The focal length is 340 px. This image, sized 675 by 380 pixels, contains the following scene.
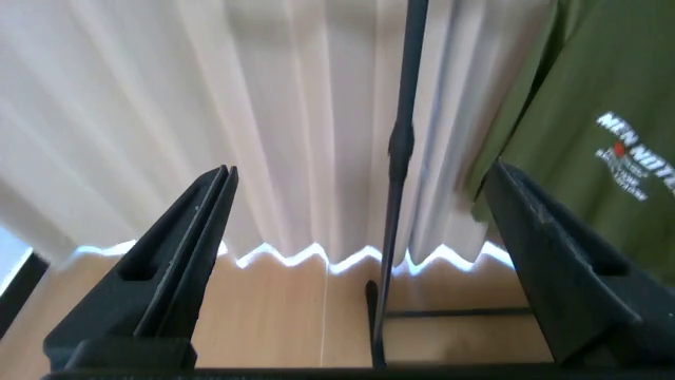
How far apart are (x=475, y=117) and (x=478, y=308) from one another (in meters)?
0.64

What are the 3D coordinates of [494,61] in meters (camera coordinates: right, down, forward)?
(0.267, -0.216, 0.567)

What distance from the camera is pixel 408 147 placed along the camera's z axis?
0.36m

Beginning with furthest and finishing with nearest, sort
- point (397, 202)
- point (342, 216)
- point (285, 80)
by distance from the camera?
point (342, 216) > point (285, 80) > point (397, 202)

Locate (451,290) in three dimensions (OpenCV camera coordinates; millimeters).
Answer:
(364, 310, 1053)

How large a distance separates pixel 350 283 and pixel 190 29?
2.650 ft

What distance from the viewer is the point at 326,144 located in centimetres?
71.6

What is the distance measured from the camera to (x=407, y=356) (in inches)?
37.98

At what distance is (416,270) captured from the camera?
107.3cm

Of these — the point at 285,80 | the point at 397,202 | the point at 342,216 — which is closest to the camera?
the point at 397,202

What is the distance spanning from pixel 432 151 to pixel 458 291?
0.54 metres

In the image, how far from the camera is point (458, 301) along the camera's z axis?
1036mm

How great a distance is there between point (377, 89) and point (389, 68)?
0.155 ft

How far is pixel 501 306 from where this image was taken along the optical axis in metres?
1.02

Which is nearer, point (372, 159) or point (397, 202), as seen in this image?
point (397, 202)

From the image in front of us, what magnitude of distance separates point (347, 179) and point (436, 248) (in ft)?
1.25

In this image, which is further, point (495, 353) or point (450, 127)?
point (495, 353)

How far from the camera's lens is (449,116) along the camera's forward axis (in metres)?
0.65

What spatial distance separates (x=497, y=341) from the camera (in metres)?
0.97

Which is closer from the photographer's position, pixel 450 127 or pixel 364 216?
pixel 450 127

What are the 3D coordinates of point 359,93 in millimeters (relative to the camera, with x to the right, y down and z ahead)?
(46, -179, 628)

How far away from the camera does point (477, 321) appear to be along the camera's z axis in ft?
3.31

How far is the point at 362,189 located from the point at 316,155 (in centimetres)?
15.2
